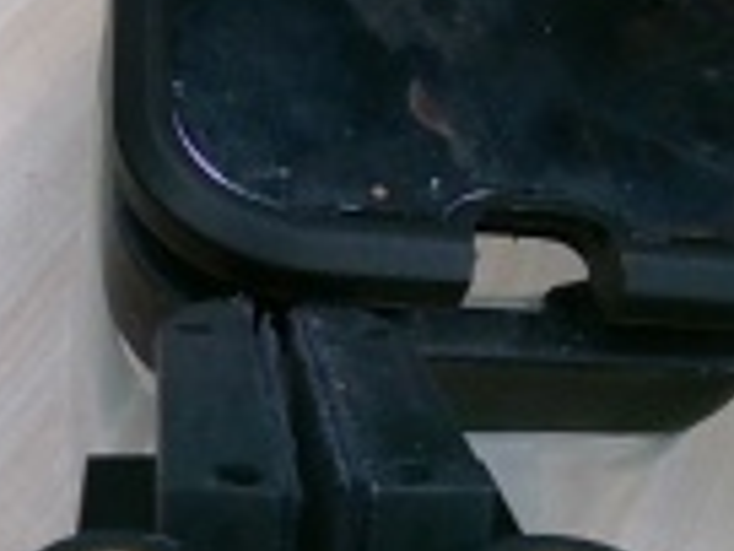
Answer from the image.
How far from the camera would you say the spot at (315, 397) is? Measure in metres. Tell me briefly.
The camera is 0.092 m from the spot at (315, 397).
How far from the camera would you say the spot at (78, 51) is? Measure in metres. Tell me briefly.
The camera is 0.234 m from the spot at (78, 51).
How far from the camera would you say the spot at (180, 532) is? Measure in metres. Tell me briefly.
The camera is 0.080 m from the spot at (180, 532).
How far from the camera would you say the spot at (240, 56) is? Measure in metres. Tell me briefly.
The camera is 0.122 m from the spot at (240, 56).
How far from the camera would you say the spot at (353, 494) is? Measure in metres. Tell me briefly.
The camera is 0.080 m from the spot at (353, 494).
